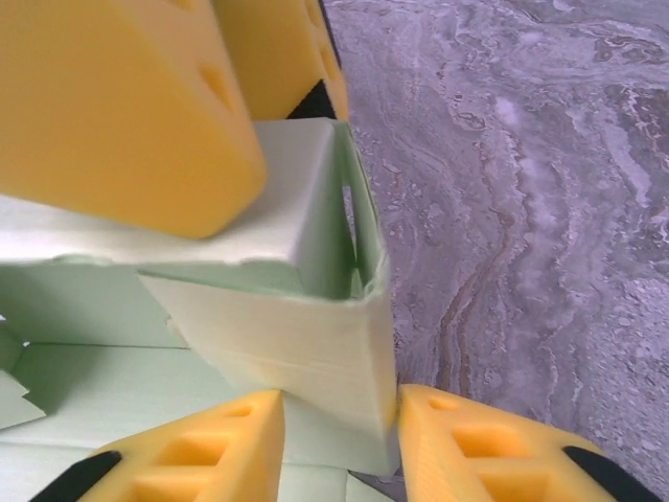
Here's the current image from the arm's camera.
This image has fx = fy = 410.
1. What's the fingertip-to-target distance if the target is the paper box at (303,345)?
2.9 centimeters
